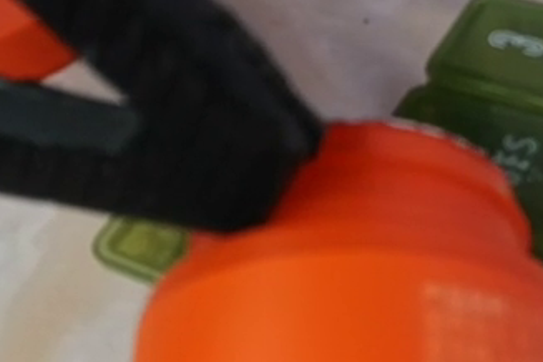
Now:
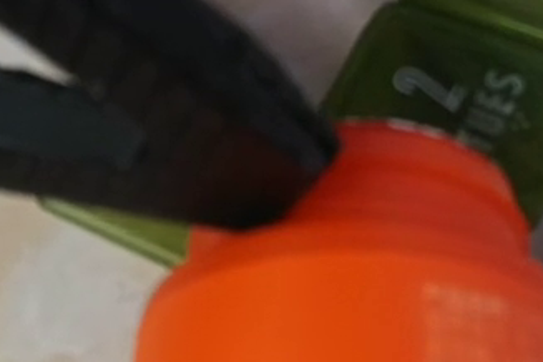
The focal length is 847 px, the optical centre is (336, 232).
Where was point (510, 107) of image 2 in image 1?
[526, 163]
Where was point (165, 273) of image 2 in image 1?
hidden
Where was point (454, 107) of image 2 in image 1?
hidden
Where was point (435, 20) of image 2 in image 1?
[455, 96]
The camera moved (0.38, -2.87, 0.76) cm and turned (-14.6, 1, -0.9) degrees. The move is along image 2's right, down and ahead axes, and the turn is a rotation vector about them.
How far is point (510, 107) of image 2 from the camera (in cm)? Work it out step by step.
Same point in image 1: (526, 163)
Lens distortion: small
Corrected for the turn = (526, 163) rotated by (14.6, -1, 0.9) degrees = (523, -60)
Shift in y = -60 - 107 = -167 px
Pixels from centre = -60 - 232 = -292 px
Depth = (focal length · move down - pixels from centre · move ahead) / shift = (847 · (-2.87) - (-292) · 0.76) / (-167) = (-2430.89 - (-221.92)) / (-167) = -2208.97 / (-167) = 13.2 cm
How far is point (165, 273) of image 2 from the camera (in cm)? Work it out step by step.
Same point in image 1: hidden, so can't triangulate
Depth ≈ 15.6 cm
